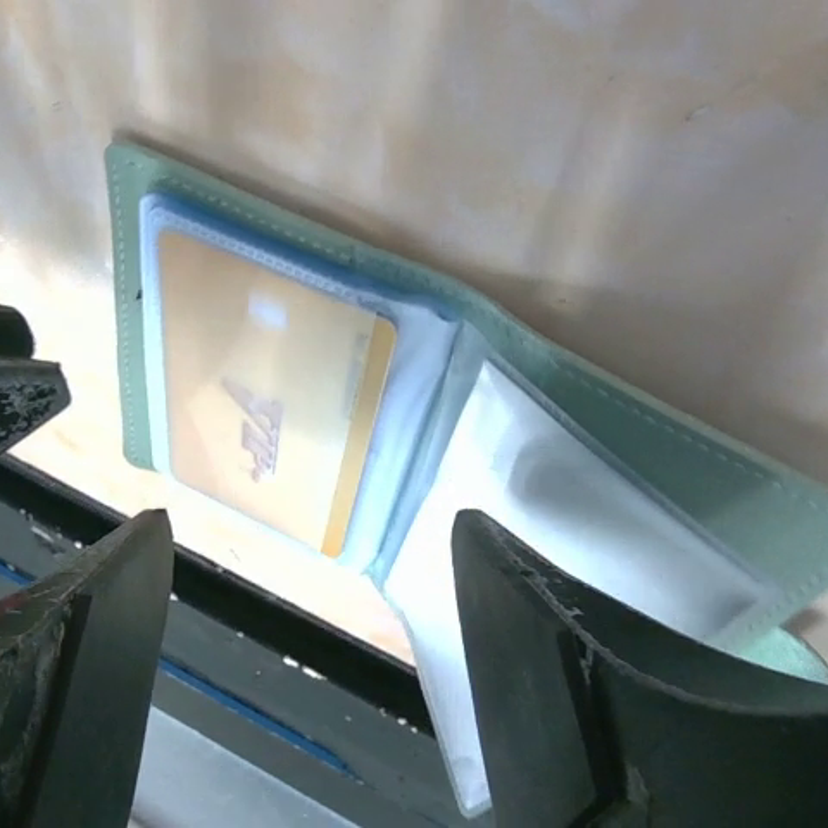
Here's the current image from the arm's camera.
The distance from the fingertips to the card holder at (670, 468) is 6.8 cm.
